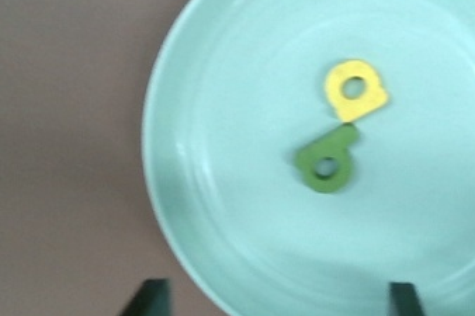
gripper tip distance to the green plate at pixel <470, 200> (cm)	12.1
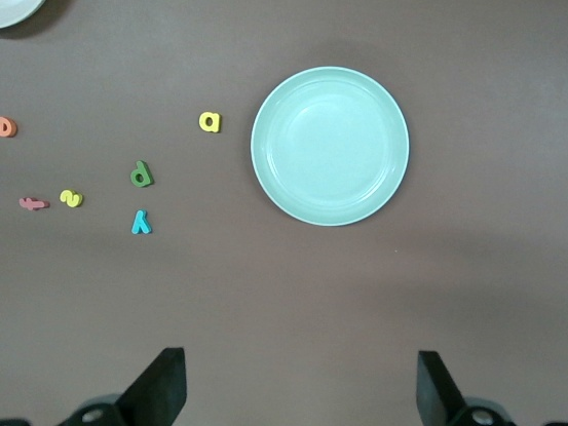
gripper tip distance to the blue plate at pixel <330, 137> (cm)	38.4
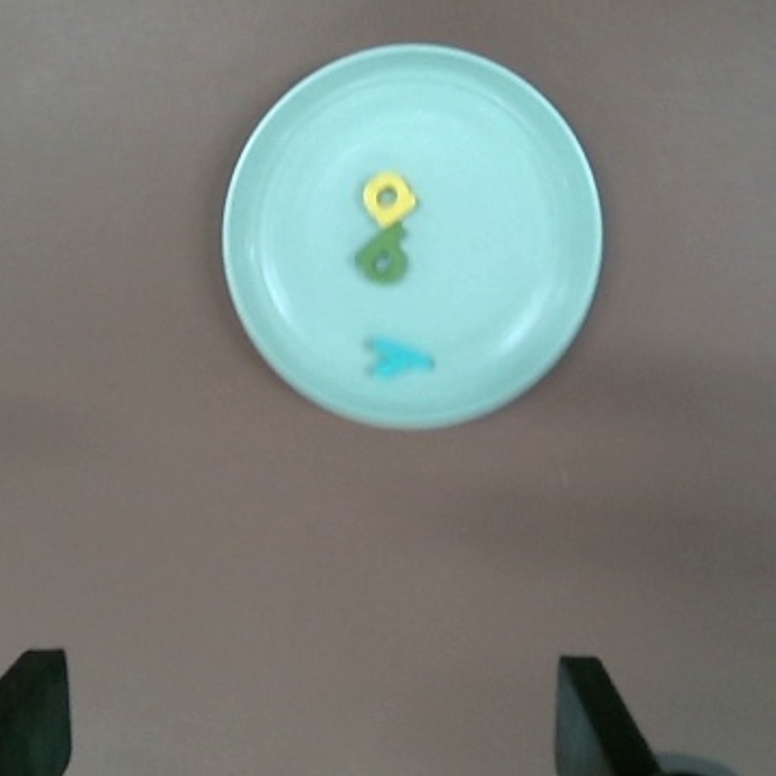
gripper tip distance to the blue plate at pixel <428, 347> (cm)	31.6
